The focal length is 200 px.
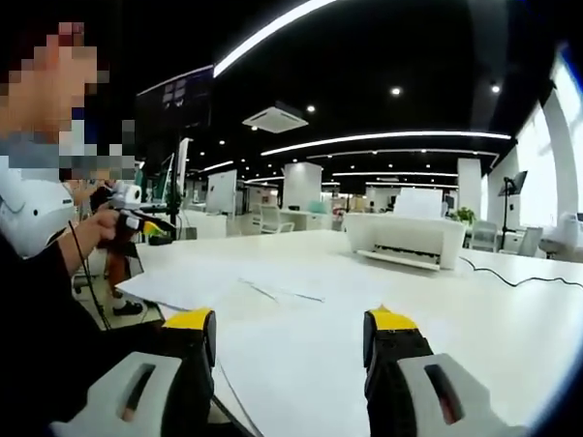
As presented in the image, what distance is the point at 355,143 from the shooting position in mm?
4840

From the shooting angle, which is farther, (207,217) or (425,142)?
(425,142)

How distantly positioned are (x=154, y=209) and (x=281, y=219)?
3.275 meters

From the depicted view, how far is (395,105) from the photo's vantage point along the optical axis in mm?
3001

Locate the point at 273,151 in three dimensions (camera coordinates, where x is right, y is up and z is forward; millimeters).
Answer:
(-462, 1748, 5090)

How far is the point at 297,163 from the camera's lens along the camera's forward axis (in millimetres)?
5183

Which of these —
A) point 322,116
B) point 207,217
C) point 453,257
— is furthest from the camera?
point 322,116

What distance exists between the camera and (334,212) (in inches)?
180.94

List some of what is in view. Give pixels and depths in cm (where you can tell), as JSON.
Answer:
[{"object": "black cable", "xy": [517, 284]}, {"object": "table", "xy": [484, 314]}, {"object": "printer", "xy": [404, 239], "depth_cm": 58.6}, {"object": "person", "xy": [76, 248]}]

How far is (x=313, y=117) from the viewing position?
12.883 feet

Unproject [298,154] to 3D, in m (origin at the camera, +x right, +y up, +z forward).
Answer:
(0.195, 1.716, 5.254)

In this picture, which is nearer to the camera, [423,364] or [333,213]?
[423,364]

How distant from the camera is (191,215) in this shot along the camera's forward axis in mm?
2088

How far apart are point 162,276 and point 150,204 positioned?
592 mm

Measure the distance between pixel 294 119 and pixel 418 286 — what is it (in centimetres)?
359.5

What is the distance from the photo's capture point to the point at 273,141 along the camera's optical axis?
5.076 meters

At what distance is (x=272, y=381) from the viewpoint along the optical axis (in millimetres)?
143

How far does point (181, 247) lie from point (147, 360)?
66.7 cm
